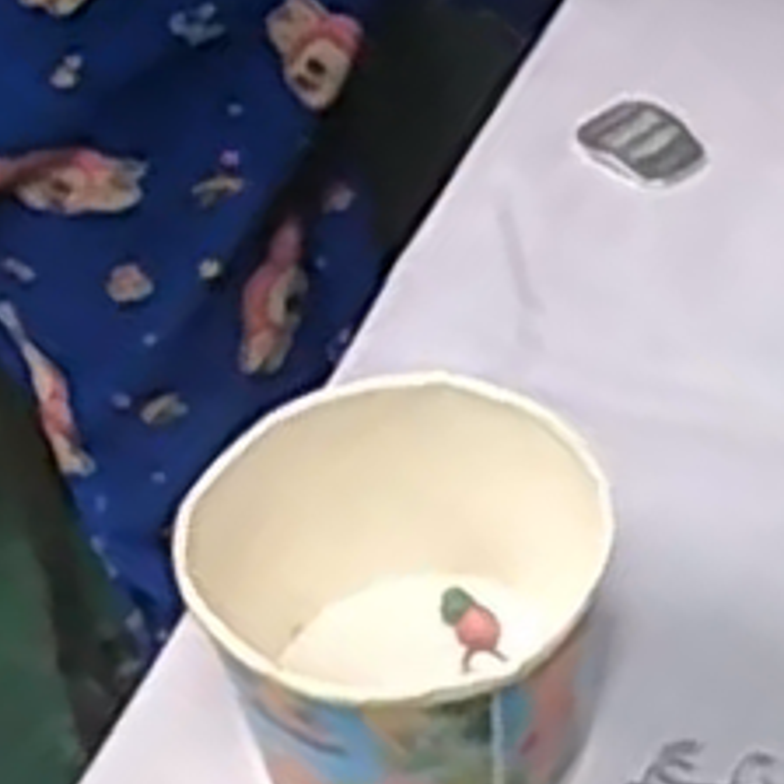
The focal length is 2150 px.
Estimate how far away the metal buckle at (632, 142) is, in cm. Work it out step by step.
Endpoints: (594, 113), (694, 172)
Real size ≈ 3.7 cm
Apparent size = √((694 − 594)² + (172 − 113)²) = 116 px
Distance from the camera = focal length × real size ÷ apparent size = 2150 × 3.7 ÷ 116 = 68.6 cm
